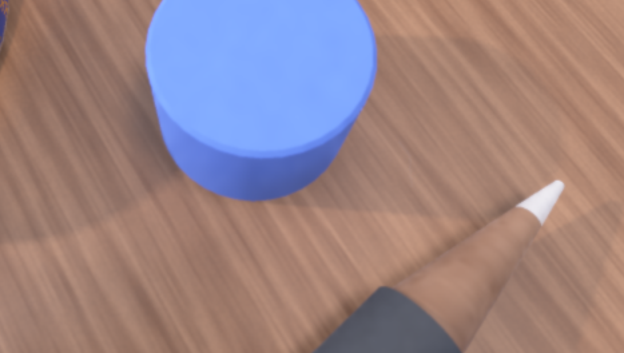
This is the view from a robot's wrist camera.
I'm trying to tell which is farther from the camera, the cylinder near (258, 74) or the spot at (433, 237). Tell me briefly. The spot at (433, 237).
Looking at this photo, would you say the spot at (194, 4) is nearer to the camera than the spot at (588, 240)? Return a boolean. true
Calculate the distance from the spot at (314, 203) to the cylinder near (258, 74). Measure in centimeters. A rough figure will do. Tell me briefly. I get 3 centimetres.
